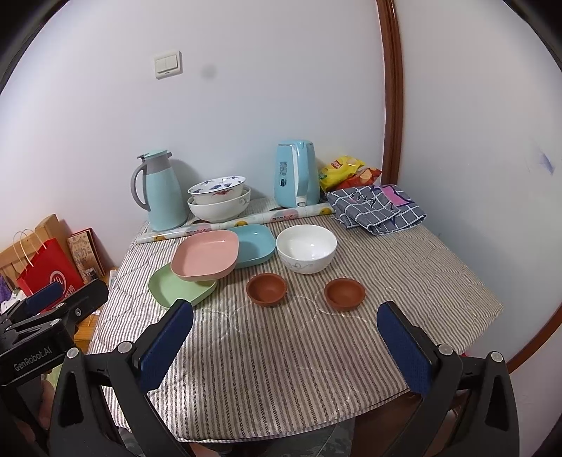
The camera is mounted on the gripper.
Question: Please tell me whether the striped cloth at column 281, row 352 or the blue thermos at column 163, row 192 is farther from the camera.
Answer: the blue thermos

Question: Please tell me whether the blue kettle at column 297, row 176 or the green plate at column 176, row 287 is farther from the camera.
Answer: the blue kettle

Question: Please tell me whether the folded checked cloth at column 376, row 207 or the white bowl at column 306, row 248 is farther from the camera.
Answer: the folded checked cloth

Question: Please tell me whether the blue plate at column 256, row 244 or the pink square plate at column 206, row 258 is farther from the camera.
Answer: the blue plate

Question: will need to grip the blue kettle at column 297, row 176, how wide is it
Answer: 13.3 cm

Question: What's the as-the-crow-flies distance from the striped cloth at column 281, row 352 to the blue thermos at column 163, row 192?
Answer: 52.5 cm

